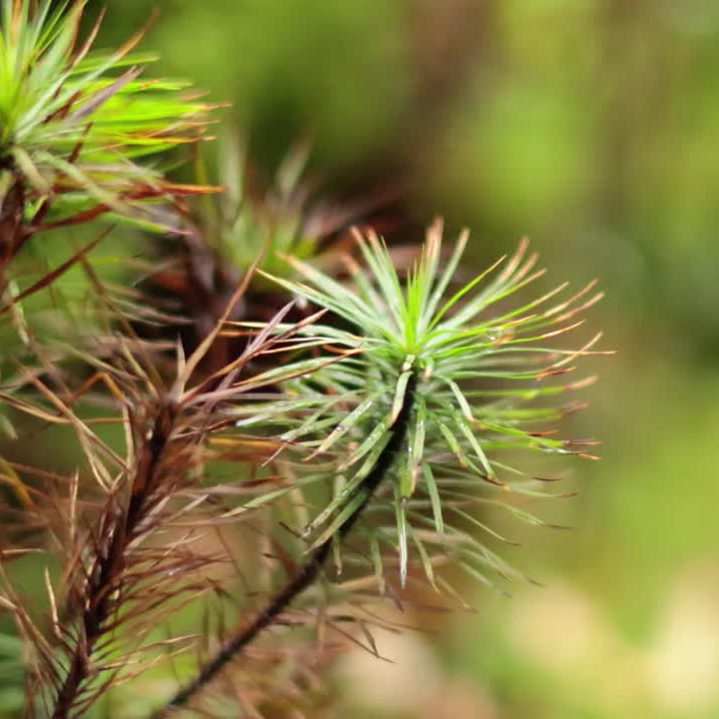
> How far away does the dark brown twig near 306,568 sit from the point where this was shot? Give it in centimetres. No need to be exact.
Maybe 9 centimetres.
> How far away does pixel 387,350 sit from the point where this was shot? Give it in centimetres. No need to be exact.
Maybe 9 centimetres.
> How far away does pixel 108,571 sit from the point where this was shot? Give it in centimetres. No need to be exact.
Maybe 9 centimetres.
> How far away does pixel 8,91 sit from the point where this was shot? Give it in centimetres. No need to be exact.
Maybe 8 centimetres.
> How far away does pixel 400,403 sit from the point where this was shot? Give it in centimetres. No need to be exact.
Maybe 8 centimetres.
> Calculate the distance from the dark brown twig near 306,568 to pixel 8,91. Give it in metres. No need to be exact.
About 0.04 metres, straight-line.
